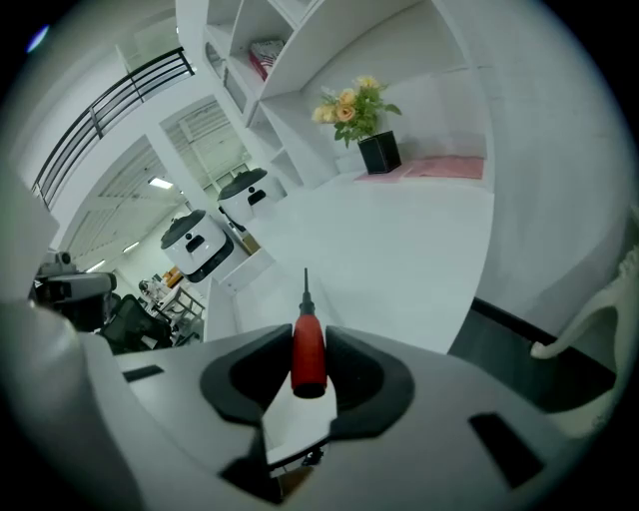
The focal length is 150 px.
Need the closer of the spot at (343, 283) and the spot at (427, 200) to the camera.
=> The spot at (343, 283).
From where the camera stands, is the spot at (331, 249) or the spot at (290, 312) closer?
=> The spot at (331, 249).
What's the distance from my viewpoint to the spot at (257, 257)?
=> Approximately 58.0 cm.
